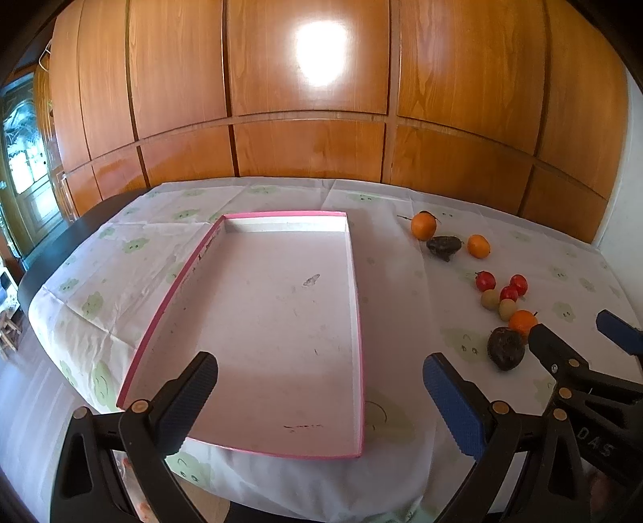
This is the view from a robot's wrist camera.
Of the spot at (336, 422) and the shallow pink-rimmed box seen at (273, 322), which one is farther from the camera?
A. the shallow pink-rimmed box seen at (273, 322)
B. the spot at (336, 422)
A. the shallow pink-rimmed box seen at (273, 322)
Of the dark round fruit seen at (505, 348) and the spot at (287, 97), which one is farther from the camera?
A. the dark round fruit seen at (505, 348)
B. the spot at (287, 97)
B. the spot at (287, 97)
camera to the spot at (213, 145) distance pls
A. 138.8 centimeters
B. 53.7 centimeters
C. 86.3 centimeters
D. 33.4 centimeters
B. 53.7 centimeters
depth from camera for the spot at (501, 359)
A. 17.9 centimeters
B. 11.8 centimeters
A. 17.9 centimeters
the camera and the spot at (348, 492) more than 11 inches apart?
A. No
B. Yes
A. No
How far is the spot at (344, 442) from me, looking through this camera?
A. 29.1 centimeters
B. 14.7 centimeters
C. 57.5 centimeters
B. 14.7 centimeters
